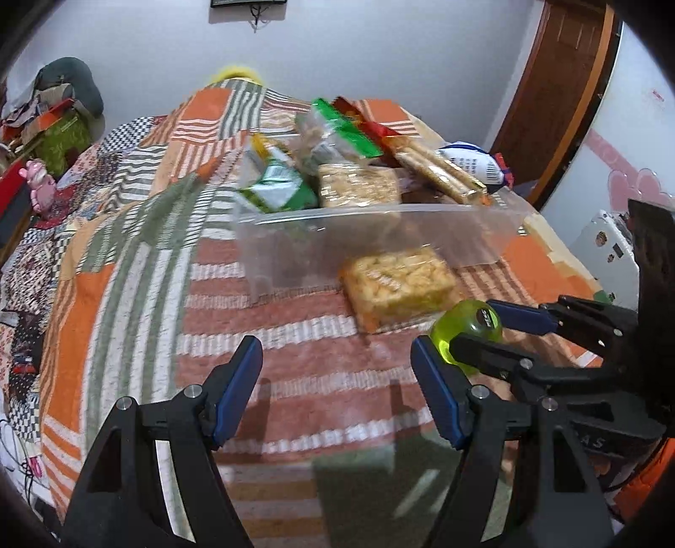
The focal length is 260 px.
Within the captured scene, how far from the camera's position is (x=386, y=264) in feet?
0.57

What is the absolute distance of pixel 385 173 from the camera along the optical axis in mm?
175

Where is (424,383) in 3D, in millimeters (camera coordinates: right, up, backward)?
(34, -44, -92)

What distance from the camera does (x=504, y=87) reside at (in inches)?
56.14

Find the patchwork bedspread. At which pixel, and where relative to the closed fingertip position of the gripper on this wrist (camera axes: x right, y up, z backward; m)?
[127,261], offset (-0.189, 0.045, -0.045)

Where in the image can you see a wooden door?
(557, 84)

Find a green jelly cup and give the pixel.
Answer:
(466, 327)

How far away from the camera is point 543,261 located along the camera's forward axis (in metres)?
0.26

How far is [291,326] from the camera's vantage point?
174 millimetres

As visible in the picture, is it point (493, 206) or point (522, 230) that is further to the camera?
point (522, 230)

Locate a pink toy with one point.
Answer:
[40, 186]

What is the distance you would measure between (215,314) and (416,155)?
206mm

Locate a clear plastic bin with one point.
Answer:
(485,230)

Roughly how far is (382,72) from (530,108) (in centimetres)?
125.2

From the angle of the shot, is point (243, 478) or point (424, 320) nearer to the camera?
point (243, 478)

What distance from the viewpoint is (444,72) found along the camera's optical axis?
131.3 centimetres

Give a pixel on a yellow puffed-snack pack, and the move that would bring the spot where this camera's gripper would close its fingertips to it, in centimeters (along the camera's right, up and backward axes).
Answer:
(399,283), offset (3.9, 2.8, -3.3)

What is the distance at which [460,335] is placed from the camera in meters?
0.13

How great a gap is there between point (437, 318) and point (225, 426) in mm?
160

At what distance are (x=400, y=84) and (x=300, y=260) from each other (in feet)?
5.85

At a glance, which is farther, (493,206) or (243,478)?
(493,206)

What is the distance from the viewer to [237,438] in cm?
12.2

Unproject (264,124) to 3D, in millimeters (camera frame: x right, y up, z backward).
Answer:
(-160, 319, -478)
